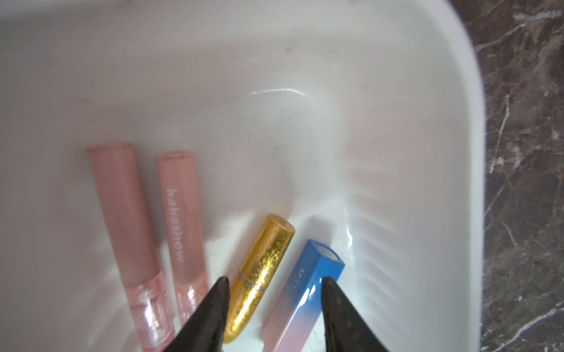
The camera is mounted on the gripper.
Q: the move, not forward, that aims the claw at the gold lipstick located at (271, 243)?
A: For a straight-on approach to the gold lipstick, shift the end effector 0.3 cm to the left and 1.1 cm up.
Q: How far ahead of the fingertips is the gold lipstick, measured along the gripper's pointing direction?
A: The forward distance from the fingertips along the approach axis to the gold lipstick is 1.6 cm.
